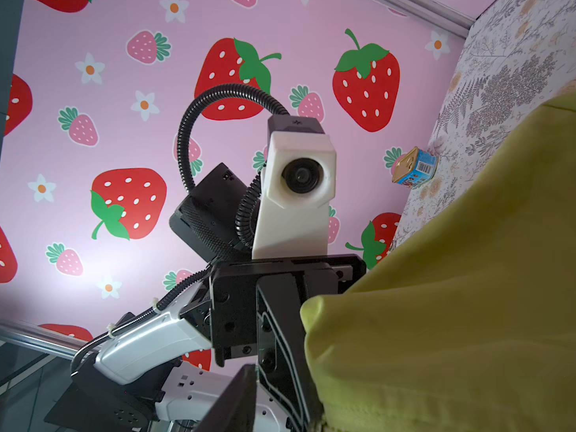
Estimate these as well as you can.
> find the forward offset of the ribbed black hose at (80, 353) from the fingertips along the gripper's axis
17.2cm along the approach axis.
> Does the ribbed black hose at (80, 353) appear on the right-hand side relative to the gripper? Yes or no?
No.
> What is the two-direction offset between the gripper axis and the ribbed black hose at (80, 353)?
You'd move 30.3cm to the left and 19.3cm down.
